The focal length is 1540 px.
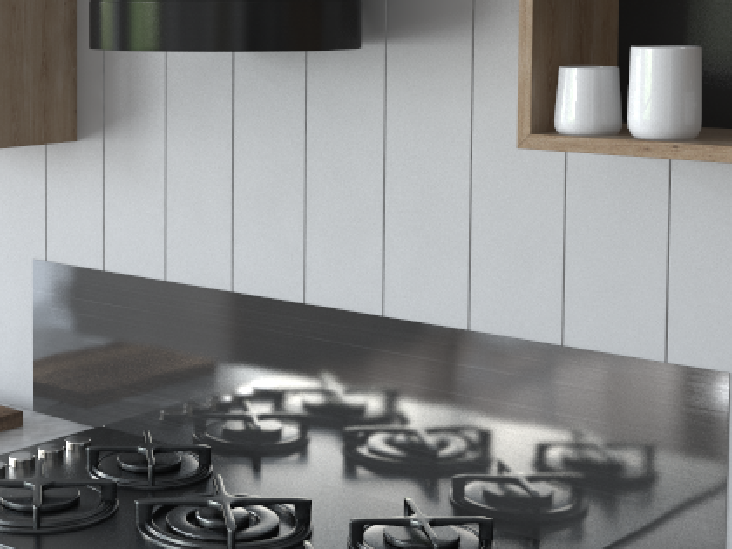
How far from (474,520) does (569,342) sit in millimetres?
291

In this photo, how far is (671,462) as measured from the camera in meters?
2.26

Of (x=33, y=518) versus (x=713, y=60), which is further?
(x=33, y=518)

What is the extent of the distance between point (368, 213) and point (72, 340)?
73 cm

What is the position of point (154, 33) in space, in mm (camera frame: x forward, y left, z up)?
(2140, 295, 337)

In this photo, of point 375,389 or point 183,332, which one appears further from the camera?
point 183,332

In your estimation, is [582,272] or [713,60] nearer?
[713,60]

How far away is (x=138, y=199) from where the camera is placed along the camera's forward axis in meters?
2.76

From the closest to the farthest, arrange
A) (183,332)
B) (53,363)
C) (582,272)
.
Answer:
(582,272), (183,332), (53,363)

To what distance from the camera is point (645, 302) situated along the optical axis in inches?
88.3

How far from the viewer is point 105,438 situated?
2.80 metres

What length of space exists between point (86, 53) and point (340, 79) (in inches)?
22.5

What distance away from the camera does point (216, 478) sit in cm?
247

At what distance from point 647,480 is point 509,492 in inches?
8.6

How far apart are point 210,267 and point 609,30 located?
847 mm

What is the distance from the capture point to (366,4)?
243cm

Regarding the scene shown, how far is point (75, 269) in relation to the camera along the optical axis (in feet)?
9.41

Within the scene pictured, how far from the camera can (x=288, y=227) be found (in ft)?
8.45

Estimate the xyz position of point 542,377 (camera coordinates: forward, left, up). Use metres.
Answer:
(2.35, -0.25, -0.15)

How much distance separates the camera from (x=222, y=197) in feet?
8.68

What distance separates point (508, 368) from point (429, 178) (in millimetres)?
305

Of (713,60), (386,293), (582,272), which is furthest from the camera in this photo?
(386,293)

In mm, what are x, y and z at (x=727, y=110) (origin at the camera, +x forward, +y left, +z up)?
(2134, -472, 221)
